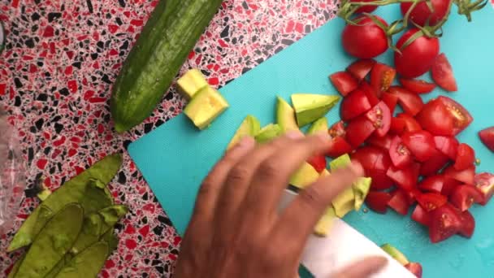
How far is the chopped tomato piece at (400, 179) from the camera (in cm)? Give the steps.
Endpoints: (386, 175), (418, 175)
Actual span ≈ 2.6 cm
Apparent span = 418 − 386 = 32 px
Focal length ≈ 550 px
Depth = focal length × actual span ÷ apparent span = 550 × 2.6 ÷ 32 = 44.7 cm
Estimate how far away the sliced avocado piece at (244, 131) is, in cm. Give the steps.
Endpoints: (250, 115), (226, 150)
Actual span ≈ 3.5 cm
Apparent span = √((250 − 226)² + (150 − 115)²) = 42 px
Depth = focal length × actual span ÷ apparent span = 550 × 3.5 ÷ 42 = 45.8 cm
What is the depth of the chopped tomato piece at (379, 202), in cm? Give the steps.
Endpoints: (365, 199), (387, 207)
Actual span ≈ 1.9 cm
Apparent span = √((387 − 365)² + (207 − 199)²) = 23 px
Depth = focal length × actual span ÷ apparent span = 550 × 1.9 ÷ 23 = 45.4 cm
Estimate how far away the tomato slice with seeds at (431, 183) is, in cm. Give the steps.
Endpoints: (419, 184), (444, 184)
Actual span ≈ 2.1 cm
Apparent span = 444 − 419 = 25 px
Depth = focal length × actual span ÷ apparent span = 550 × 2.1 ÷ 25 = 46.2 cm
